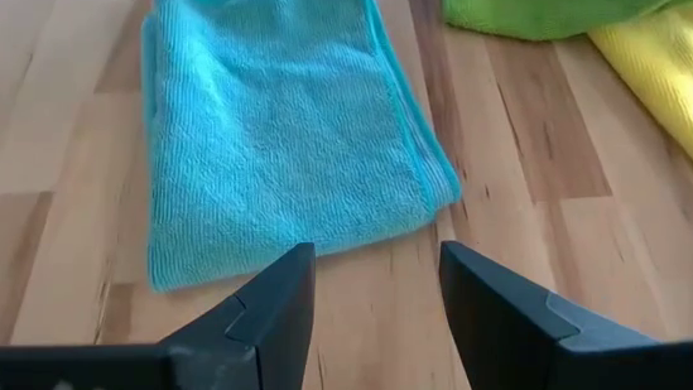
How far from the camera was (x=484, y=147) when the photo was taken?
231 millimetres

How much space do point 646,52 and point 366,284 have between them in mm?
215

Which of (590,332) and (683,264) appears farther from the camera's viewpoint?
(683,264)

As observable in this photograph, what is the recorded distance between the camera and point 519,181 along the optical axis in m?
0.221

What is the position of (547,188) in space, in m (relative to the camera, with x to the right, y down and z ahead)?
(0.107, -0.003, 0.219)

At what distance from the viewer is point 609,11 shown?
0.818 ft

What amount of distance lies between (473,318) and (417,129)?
0.155m

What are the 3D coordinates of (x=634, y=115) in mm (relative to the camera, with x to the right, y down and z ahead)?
(167, -46, 238)

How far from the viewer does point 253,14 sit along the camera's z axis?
26.2 centimetres

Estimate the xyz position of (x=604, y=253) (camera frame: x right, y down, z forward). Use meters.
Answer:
(0.127, 0.029, 0.203)

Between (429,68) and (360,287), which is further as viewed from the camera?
(429,68)

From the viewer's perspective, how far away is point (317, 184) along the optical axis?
213 mm

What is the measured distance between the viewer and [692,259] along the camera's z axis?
0.200 m

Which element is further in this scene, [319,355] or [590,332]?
[319,355]

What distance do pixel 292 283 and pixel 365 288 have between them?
12.5 cm

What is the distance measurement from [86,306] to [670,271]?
284 mm

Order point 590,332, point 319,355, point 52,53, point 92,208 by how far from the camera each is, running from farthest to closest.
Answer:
point 52,53 > point 92,208 > point 319,355 > point 590,332

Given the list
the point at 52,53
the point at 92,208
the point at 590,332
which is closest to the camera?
the point at 590,332

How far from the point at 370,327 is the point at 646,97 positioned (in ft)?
0.674

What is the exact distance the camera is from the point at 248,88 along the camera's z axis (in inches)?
9.50

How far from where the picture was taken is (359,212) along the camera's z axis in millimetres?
205

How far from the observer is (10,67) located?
0.886 ft

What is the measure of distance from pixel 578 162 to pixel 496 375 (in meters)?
0.186
